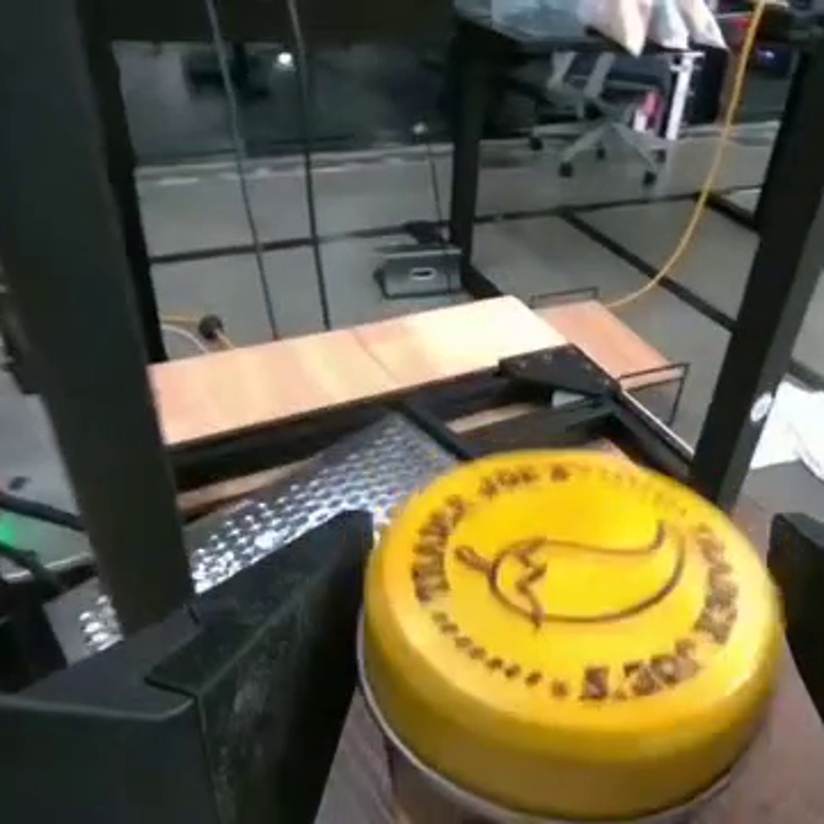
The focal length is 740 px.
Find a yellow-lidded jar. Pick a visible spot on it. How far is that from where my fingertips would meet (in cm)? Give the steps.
Where the fingertips would meet: at (580, 541), depth ≈ 10.9 cm
Yellow-lidded jar: at (575, 607), depth ≈ 8.0 cm
Forward = object depth − fingertip depth = 8.0 − 10.9 = -2.9 cm
Right of the fingertips ≈ -0.3 cm
Down from the fingertips ≈ 0.2 cm
Straight-line distance = √(forward² + right² + down²) = √((-2.9)² + (-0.3)² + 0.2²) = 2.9 cm
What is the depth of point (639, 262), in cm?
265.9
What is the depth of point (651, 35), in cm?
188.1
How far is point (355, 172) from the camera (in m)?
3.135
